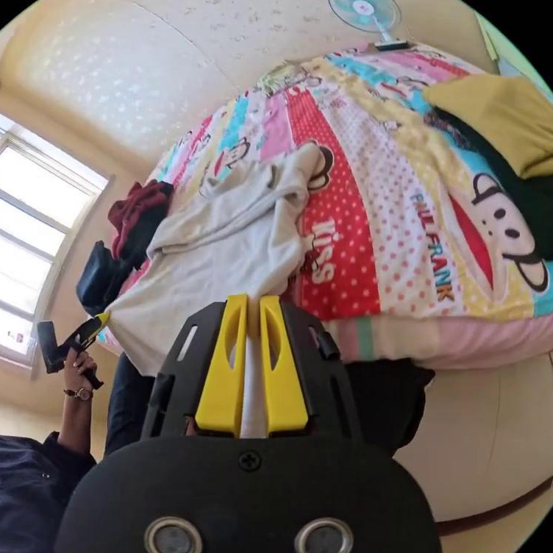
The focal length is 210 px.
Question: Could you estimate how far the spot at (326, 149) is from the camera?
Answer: 0.410 m.

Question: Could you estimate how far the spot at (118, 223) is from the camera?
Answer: 0.559 m.

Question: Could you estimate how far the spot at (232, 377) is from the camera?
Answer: 0.068 m.

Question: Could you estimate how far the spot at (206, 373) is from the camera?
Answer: 0.069 m.

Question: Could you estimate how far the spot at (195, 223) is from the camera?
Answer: 0.489 m.

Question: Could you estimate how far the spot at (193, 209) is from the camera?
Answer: 0.537 m.

